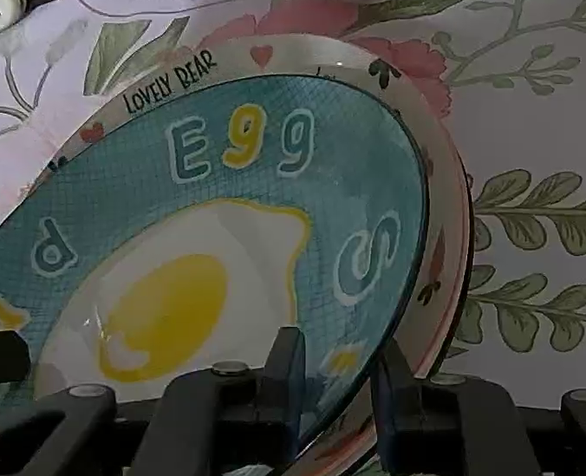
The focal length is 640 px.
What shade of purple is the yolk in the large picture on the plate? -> The yolk is not purple; it is yellow.
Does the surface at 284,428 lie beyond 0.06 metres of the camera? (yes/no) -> yes
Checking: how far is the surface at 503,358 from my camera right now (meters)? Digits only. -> 0.204
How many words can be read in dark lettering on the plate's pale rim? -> Two words
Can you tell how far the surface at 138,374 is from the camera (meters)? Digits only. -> 0.197
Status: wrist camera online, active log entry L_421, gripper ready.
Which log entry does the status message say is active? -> The active log entry is L_421.
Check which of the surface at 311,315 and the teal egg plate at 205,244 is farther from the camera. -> teal egg plate at 205,244
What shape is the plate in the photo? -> Round
